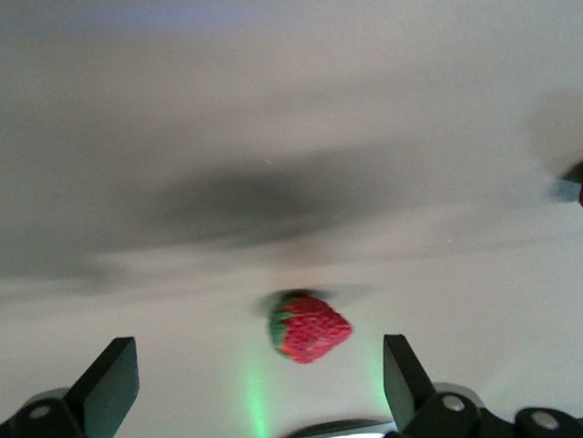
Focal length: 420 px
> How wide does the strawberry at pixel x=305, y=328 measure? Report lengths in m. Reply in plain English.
A gripper closing on the strawberry at pixel x=305, y=328 needs an opening of about 0.032 metres.
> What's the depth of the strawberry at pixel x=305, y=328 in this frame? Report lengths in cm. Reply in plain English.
The strawberry at pixel x=305, y=328 sits 19.6 centimetres from the camera.
